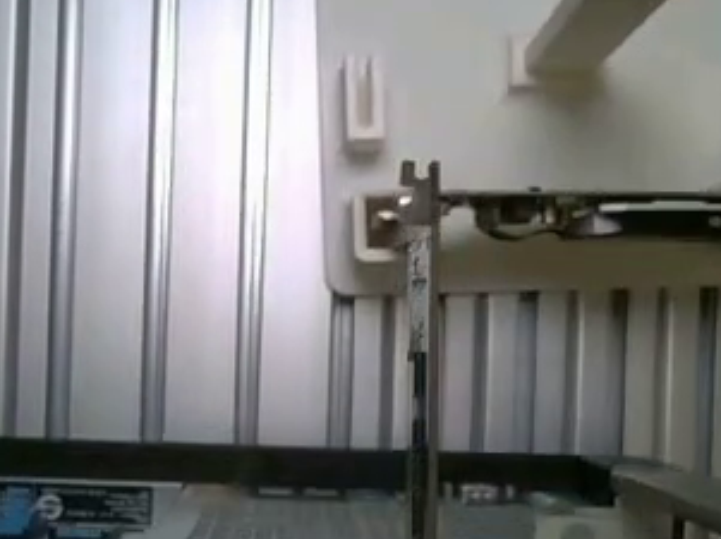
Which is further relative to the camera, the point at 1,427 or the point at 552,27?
the point at 1,427

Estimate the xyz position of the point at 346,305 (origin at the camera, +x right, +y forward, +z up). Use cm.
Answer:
(-0.6, 40.2, -1.6)

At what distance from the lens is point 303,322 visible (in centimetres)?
40.0

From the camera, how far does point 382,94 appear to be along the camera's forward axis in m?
0.39

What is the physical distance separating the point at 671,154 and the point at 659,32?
0.05 meters

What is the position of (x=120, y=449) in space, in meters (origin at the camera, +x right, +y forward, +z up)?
(-0.097, 0.375, -0.073)

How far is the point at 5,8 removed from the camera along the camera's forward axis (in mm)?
403

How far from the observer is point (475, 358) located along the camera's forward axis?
404 mm

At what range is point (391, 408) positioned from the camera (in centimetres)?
39.8

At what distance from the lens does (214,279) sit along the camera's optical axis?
1.307 ft

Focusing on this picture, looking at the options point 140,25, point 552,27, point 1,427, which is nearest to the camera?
point 552,27

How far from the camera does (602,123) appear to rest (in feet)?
1.33

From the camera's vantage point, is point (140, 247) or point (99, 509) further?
point (140, 247)

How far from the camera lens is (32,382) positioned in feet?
1.27

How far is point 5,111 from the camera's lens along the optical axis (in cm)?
39.8

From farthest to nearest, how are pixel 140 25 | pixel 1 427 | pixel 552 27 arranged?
pixel 140 25
pixel 1 427
pixel 552 27

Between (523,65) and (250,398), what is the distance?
0.586ft

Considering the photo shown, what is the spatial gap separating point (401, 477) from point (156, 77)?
0.642ft

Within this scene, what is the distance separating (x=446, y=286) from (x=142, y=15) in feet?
0.56

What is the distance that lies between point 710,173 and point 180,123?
0.739 feet

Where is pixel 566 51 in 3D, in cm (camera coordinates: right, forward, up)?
(7.8, 37.1, 8.2)

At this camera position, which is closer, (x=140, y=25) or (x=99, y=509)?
(x=99, y=509)

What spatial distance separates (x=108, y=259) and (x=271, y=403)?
9.1 centimetres
